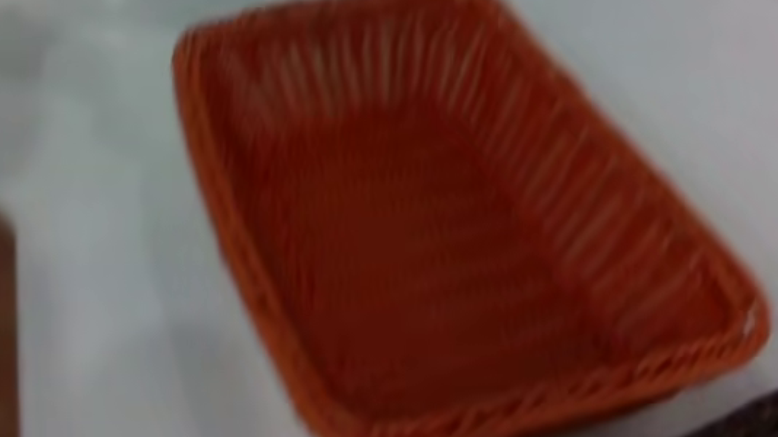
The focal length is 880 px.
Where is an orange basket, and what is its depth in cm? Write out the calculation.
Pixel: (468, 271)
Endpoints: (233, 278), (628, 146)
Apparent size = √((628 − 233)² + (278 − 146)²) = 416 px
Physical size ≈ 20.1 cm
Distance from the camera = focal length × physical size ÷ apparent size = 880 × 20.1 ÷ 416 = 42.5 cm
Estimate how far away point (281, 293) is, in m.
0.45
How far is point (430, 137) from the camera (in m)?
0.54
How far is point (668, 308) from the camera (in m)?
0.39
